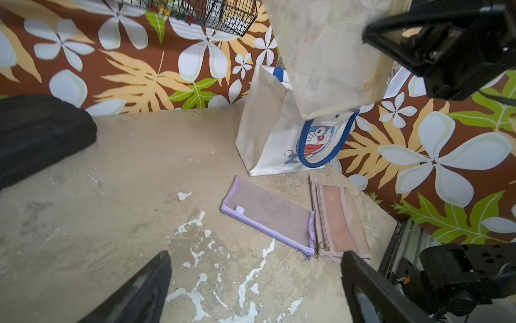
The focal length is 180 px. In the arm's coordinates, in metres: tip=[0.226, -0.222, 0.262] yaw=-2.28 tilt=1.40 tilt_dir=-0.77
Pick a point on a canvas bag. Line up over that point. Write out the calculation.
Canvas bag: pixel (262, 134)
Spot straight below the gripper: below the picture
Offset right in the picture: about 0.061 m
Offset up in the picture: about 0.374 m
Picture right, in the arm's axes = (cos(yaw), sin(yaw)) = (cos(-2.28), sin(-2.28)) = (-0.651, -0.759)
Picture up, in the arm's axes = (-sin(yaw), cos(yaw)) = (0.759, -0.651)
Move = offset right * picture right + offset up * picture up = 0.061 * (-0.651, -0.759) + 0.374 * (0.759, -0.651) = (0.244, -0.290) m
Target = tip + move = (0.226, -0.222) + (0.244, -0.290) = (0.470, -0.512) m
Length of the move = sqrt(0.244^2 + (-0.290)^2) = 0.379 m
Lined up to begin with (within 0.02 m)? 0.379 >= 0.02, so no
